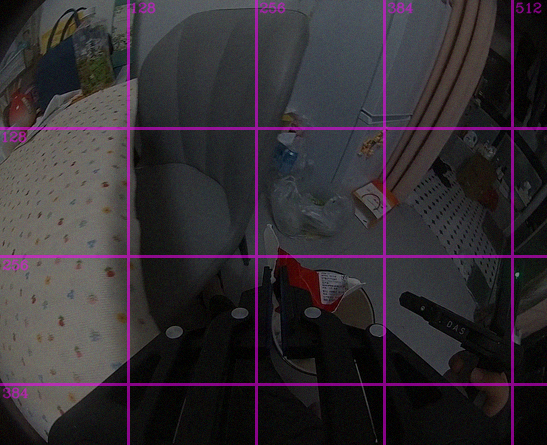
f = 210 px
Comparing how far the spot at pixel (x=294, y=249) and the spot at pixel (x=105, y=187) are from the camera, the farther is the spot at pixel (x=294, y=249).
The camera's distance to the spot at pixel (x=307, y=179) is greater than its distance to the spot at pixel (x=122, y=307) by 36 inches.
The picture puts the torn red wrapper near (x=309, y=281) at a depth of 6 inches.
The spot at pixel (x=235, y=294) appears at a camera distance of 32 inches.
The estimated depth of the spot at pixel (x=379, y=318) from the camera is 32 inches.
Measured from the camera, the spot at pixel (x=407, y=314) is 32 inches away.
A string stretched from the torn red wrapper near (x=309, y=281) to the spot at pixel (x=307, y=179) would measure 36 inches.
